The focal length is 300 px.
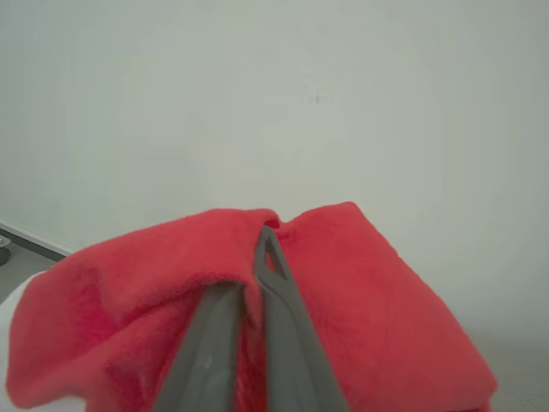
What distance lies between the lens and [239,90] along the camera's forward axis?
0.52 meters

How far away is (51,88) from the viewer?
622 mm

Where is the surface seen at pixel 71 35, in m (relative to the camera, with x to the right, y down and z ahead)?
(-0.402, -0.338, 0.570)

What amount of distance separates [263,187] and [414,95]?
0.29m

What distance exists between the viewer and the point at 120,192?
0.67 m

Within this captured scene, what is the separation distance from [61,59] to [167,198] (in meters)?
0.36

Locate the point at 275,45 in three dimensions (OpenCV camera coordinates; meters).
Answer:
(0.001, -0.255, 0.480)

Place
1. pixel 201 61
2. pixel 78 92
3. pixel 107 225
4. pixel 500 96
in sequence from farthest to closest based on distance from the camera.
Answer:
pixel 107 225, pixel 78 92, pixel 201 61, pixel 500 96

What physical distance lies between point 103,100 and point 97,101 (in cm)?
1.6

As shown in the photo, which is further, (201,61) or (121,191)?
(121,191)

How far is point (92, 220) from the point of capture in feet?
2.36

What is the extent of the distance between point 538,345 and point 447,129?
443 mm

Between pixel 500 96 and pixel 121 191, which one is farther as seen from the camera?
pixel 121 191

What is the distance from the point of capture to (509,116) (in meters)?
0.42

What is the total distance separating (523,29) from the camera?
390 mm

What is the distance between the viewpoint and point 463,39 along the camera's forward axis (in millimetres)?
412

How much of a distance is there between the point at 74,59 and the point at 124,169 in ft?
0.77

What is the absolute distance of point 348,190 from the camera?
523mm

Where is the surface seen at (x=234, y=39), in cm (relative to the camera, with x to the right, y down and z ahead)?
(-6.6, -27.3, 49.4)

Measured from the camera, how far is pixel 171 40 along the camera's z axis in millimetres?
523

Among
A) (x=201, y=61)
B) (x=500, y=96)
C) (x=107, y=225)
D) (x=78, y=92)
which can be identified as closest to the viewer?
(x=500, y=96)

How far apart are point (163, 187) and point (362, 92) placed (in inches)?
16.94

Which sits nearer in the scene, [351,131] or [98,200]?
[351,131]
